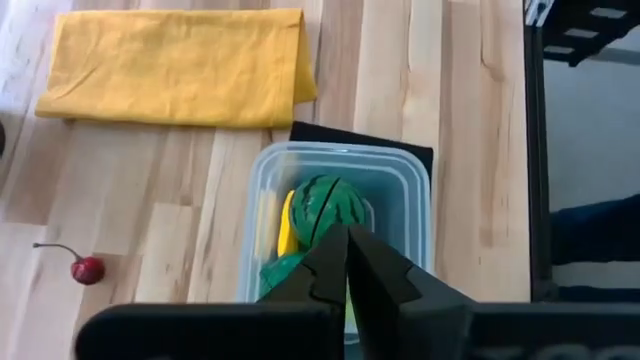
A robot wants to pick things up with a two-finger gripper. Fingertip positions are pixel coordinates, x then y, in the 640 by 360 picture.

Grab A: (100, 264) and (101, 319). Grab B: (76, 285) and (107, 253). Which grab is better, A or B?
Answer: B

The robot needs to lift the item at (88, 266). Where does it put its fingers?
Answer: [[92, 244], [92, 297]]

